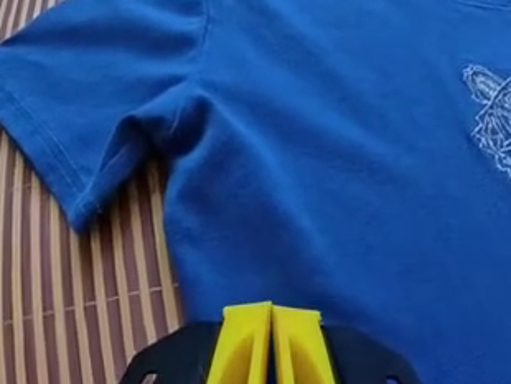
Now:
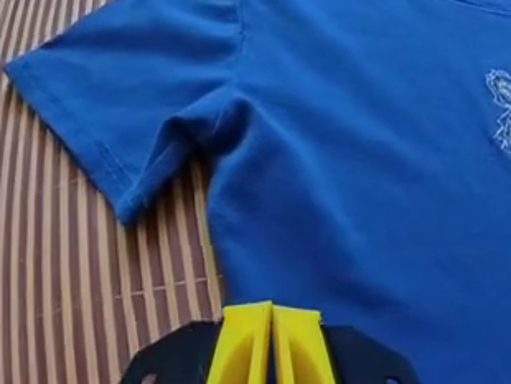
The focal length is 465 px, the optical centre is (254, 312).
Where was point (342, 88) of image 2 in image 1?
[309, 83]
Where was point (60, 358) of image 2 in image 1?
[11, 372]
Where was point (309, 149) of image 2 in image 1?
[272, 148]
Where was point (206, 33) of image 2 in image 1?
[168, 27]
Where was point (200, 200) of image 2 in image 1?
[156, 204]
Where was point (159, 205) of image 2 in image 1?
[113, 209]
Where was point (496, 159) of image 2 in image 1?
[474, 158]
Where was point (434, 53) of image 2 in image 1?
[409, 47]
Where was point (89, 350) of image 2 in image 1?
[40, 364]
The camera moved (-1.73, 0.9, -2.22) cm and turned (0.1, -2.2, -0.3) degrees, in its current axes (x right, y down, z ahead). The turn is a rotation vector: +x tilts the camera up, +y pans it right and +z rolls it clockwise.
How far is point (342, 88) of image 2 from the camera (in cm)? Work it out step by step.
In image 1: (309, 83)
Lens distortion: too large to triangulate
Depth by eye: about 40.1 cm
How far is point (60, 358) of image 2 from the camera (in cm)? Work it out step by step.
In image 1: (11, 372)
Lens distortion: too large to triangulate
Depth by eye: about 35.7 cm
